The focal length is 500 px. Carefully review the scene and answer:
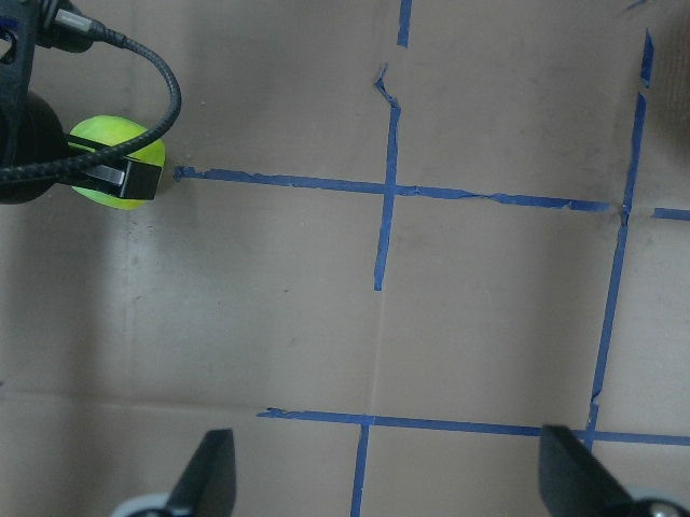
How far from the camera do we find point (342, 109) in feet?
1.561

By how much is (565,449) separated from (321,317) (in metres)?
0.383

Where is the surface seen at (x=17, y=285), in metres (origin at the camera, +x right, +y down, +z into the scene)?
(-0.331, 0.031, 0.492)

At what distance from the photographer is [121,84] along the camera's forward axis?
1.537 ft

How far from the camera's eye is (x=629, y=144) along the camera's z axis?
19.15 inches

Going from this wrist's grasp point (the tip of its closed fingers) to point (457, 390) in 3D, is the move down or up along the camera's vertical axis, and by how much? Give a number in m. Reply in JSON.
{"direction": "down", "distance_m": 0.080}

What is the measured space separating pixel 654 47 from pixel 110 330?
0.600 metres

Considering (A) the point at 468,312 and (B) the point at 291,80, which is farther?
(A) the point at 468,312

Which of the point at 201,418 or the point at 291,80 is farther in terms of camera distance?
the point at 201,418

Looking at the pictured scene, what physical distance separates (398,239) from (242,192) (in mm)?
160

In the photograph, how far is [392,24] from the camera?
1.531ft

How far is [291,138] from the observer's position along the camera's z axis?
0.478 metres

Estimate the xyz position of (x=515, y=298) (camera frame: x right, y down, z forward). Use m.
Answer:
(0.166, 0.044, 0.504)

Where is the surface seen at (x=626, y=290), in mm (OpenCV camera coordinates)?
(280, 36, 505)

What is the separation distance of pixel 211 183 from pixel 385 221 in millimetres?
173

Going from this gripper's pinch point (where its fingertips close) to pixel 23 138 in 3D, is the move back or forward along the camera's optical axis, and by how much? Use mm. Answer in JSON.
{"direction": "forward", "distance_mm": 117}

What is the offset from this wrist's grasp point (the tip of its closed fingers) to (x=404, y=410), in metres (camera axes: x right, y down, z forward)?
(0.044, 0.102, 0.357)

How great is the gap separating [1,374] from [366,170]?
42.3cm

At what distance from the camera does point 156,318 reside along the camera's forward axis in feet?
1.638

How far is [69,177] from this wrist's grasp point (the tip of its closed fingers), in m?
0.284

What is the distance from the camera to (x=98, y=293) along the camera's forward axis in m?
0.495

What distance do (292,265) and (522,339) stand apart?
9.67 inches

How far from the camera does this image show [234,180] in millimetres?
482

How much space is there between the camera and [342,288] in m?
0.499

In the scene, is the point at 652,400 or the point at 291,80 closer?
the point at 291,80
